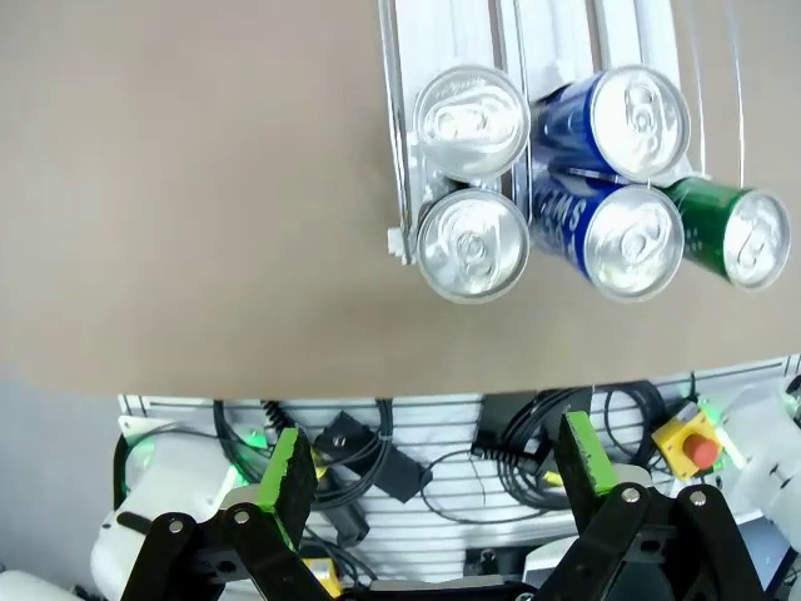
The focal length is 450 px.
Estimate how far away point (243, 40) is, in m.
0.286
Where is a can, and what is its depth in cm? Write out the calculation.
Position in the image: (473, 238)
Endpoints: (473, 188), (473, 303)
Size in pixels = 303 - 188 = 115 px
Actual size ~ 5.4 cm
Depth = focal length * actual size / size in pixels = 450 * 5.4 / 115 = 21.1 cm
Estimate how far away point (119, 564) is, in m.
0.346
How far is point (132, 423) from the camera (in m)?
0.573
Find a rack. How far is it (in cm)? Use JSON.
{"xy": [548, 44], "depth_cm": 27.1}
